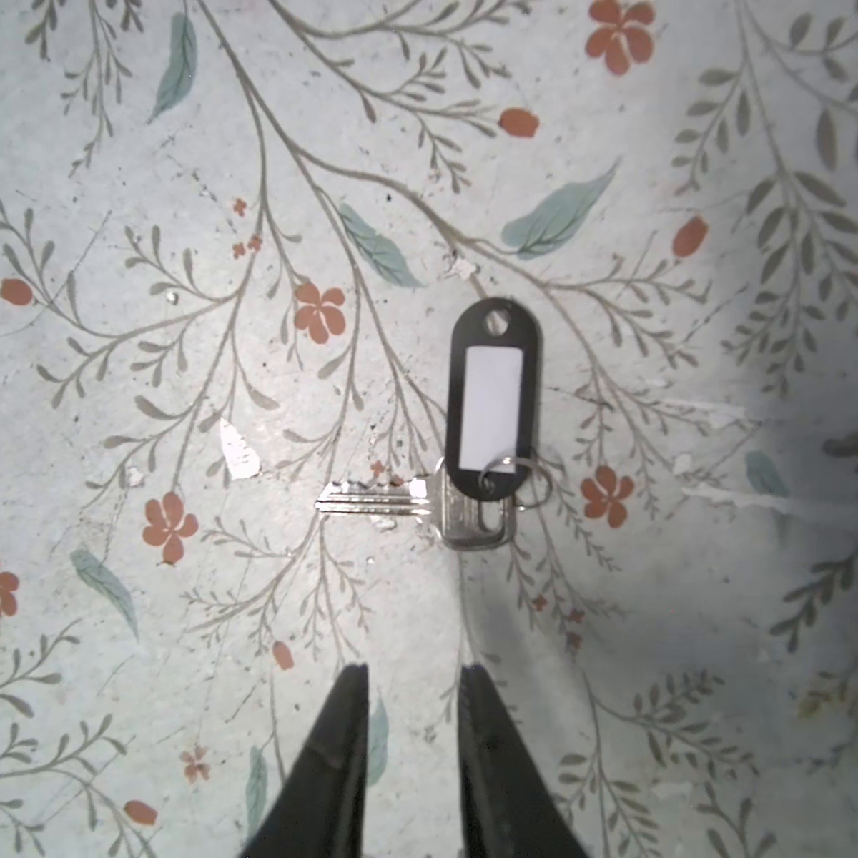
Operator: Can you tell how far the black-rimmed tag is from the camera?
A) 0.123 metres
B) 0.060 metres
C) 0.015 metres
D) 0.030 metres
Robot: A
Operator: Determine the physical width of the black-rimmed tag.
A) 0.046 metres
B) 0.022 metres
Robot: B
